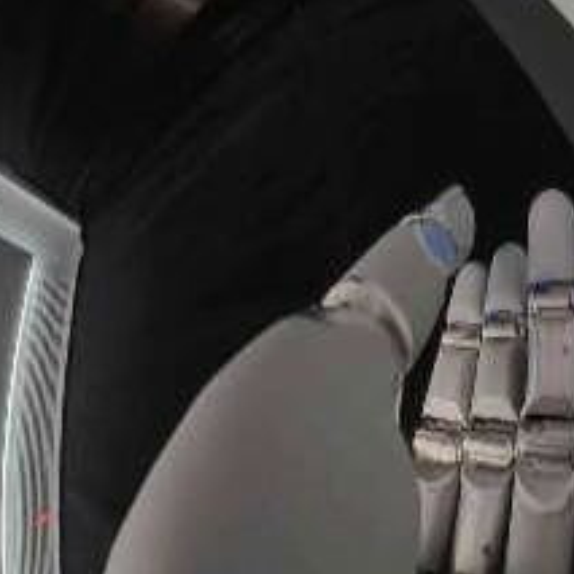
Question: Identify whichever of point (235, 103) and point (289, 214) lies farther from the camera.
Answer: Point (235, 103)

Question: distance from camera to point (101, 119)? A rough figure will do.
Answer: 136 cm

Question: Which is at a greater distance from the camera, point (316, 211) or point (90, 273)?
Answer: Point (90, 273)

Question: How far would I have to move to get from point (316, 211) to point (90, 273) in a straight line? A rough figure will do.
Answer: 116 cm

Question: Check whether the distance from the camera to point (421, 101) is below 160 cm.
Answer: Yes

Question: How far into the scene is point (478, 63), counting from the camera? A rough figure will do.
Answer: 73 cm

